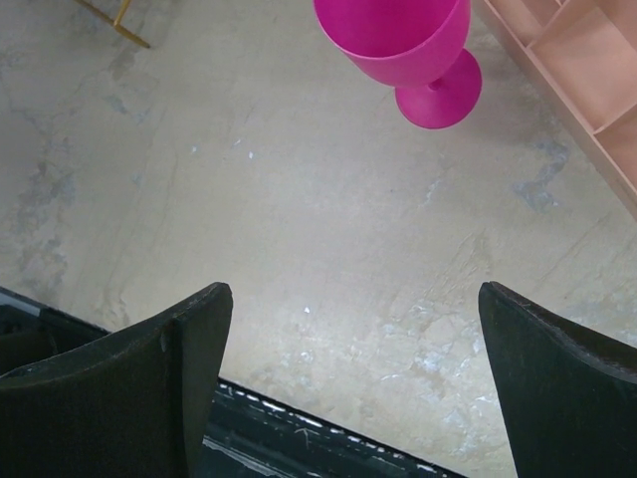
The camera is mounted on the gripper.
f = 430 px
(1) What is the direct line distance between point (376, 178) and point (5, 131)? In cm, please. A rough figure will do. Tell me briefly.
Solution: The straight-line distance between point (376, 178) and point (5, 131) is 51 cm.
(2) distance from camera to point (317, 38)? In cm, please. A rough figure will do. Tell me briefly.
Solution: The depth of point (317, 38) is 42 cm.
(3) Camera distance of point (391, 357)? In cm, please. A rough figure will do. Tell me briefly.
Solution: Point (391, 357) sits 38 cm from the camera.
